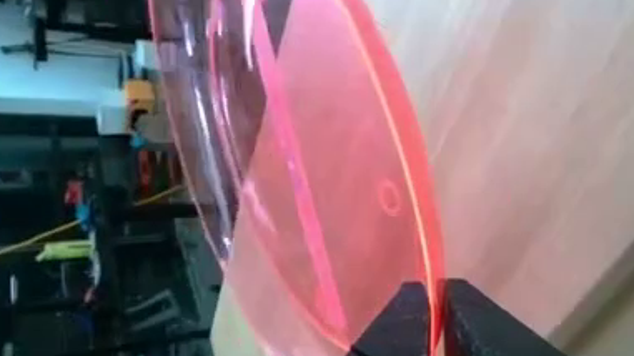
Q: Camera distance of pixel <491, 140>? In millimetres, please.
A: Maybe 140 mm.
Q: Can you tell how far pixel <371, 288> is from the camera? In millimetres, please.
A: The depth is 146 mm.
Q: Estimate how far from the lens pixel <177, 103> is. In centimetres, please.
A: Roughly 20.0 cm.
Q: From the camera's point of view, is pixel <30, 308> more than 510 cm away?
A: No.
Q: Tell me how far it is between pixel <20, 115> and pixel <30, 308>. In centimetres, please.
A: 254.8 cm
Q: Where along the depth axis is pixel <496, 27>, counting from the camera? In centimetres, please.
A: The camera is 13.8 cm from pixel <496, 27>.
